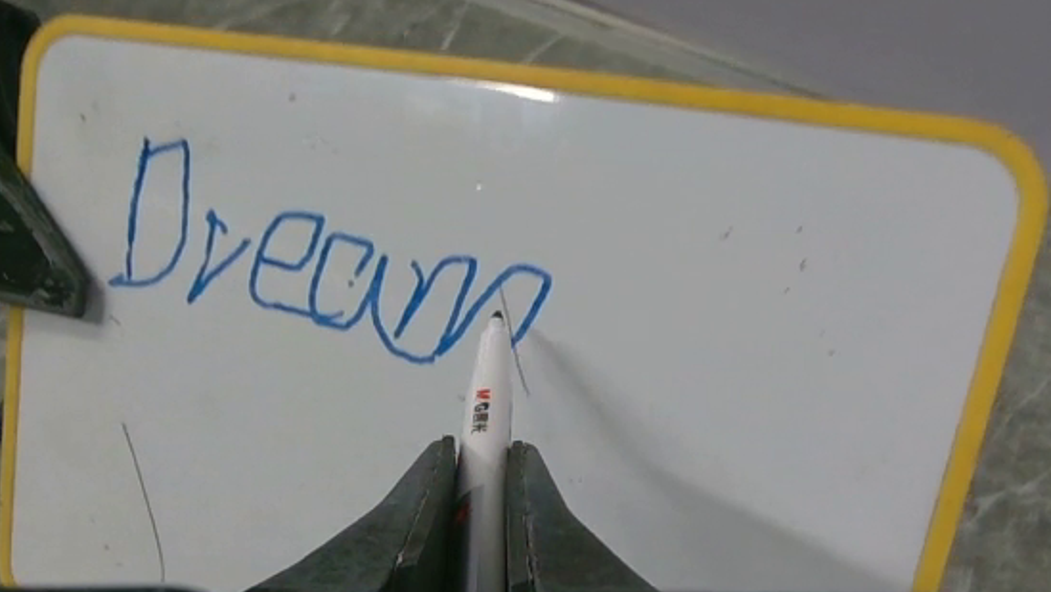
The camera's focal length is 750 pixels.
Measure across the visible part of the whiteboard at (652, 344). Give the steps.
Real size ≈ 27.3 cm
Endpoints: (91, 304), (1000, 370)
Size in the image = √((1000 - 91)² + (370 - 304)²) = 911 px
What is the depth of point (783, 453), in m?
0.202
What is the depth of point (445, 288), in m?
0.220
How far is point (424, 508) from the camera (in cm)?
11.0
